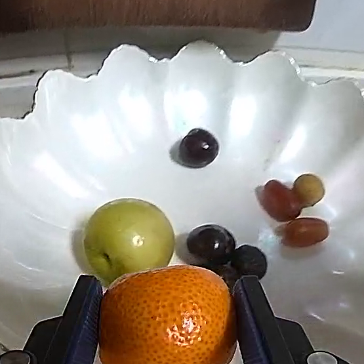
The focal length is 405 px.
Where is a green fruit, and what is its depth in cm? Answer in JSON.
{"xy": [130, 235], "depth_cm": 19.7}
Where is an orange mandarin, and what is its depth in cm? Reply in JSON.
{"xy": [167, 325], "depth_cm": 10.6}
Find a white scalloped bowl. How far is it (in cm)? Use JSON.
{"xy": [67, 138], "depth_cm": 26.5}
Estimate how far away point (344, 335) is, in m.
0.195
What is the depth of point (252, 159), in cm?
30.1
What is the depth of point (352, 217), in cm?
25.5
